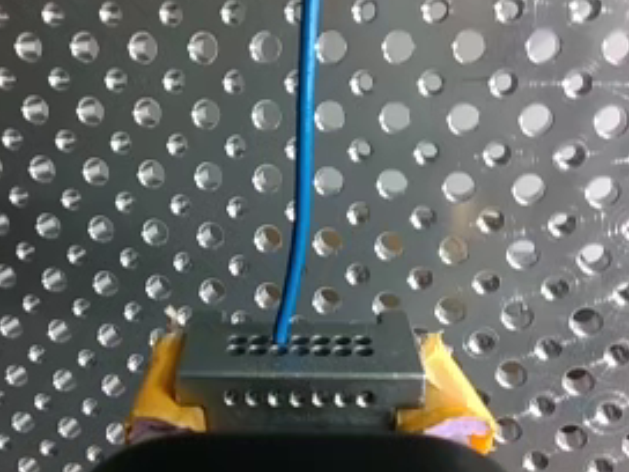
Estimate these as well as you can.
[INFO] closer: the surface at <146, 357> or the surface at <470, 84>: the surface at <470, 84>
[INFO] closer: the surface at <438, 202> or the surface at <130, 373>: the surface at <438, 202>
[INFO] closer: the surface at <21, 362> or the surface at <625, 406>: the surface at <625, 406>
[INFO] camera range to the surface at <600, 401>: 22.3 cm
